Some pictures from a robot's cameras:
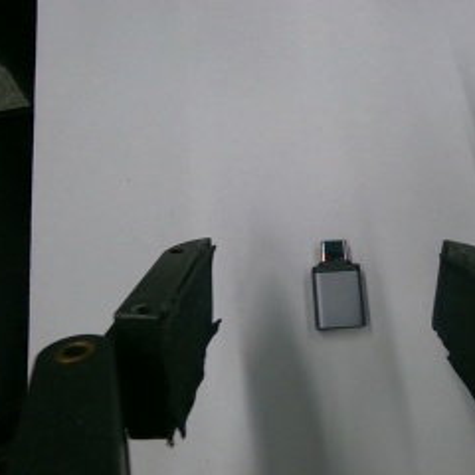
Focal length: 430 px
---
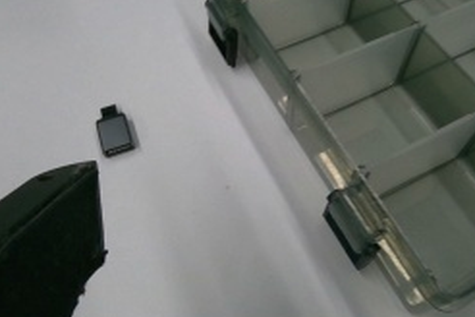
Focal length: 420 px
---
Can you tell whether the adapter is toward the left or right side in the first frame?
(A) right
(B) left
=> (A)
